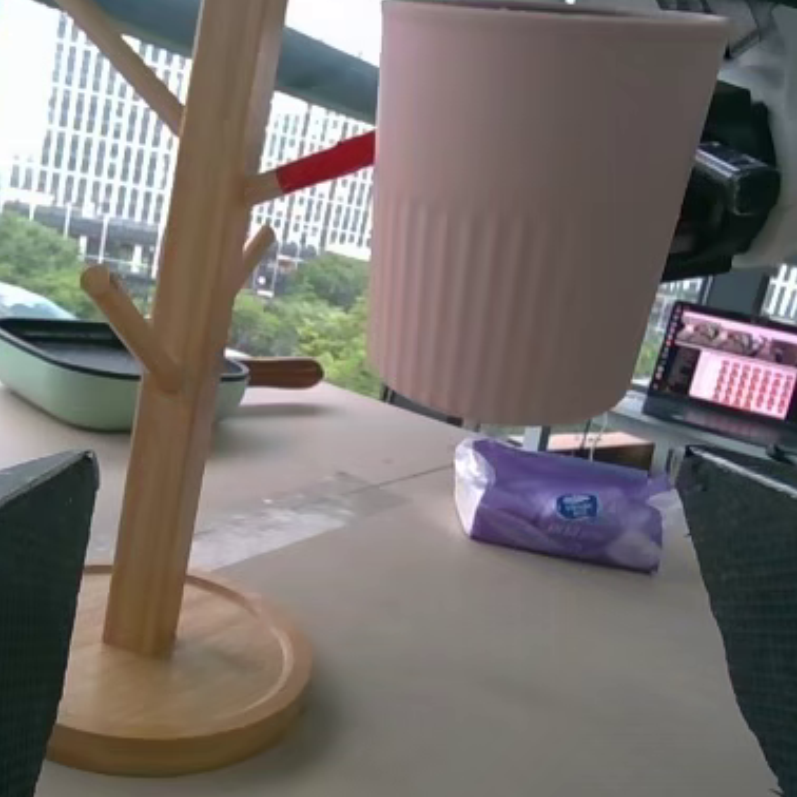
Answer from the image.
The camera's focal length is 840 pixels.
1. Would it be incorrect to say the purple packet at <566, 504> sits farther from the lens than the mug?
no
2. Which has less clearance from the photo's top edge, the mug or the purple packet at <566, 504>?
the mug
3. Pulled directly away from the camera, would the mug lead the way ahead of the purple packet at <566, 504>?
no
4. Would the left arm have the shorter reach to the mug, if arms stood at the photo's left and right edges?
no
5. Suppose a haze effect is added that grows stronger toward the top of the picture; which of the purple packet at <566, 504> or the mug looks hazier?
the mug
